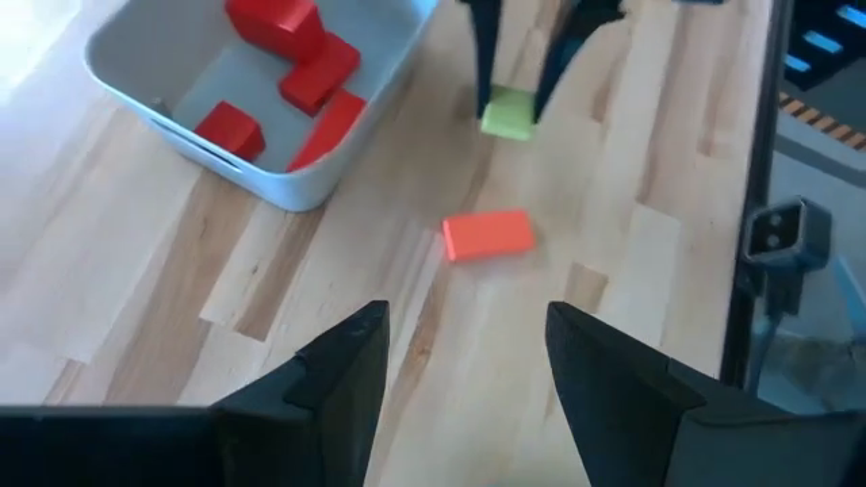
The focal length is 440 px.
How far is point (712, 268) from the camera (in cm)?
35.2
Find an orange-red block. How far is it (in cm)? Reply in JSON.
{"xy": [226, 127], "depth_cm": 27.9}
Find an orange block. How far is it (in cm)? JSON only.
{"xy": [491, 234], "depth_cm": 30.8}
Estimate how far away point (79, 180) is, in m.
0.288
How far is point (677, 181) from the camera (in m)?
0.367
